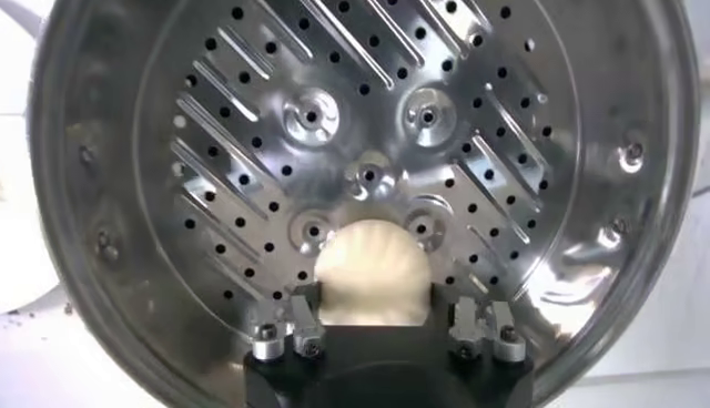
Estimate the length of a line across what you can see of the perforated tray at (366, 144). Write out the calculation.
True size: about 29.2 cm
Opposite edges: (41, 202), (683, 202)
Size in pixels = 683 - 41 = 642 px
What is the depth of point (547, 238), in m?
0.251
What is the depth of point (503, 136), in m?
0.231
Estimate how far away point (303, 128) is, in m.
0.220
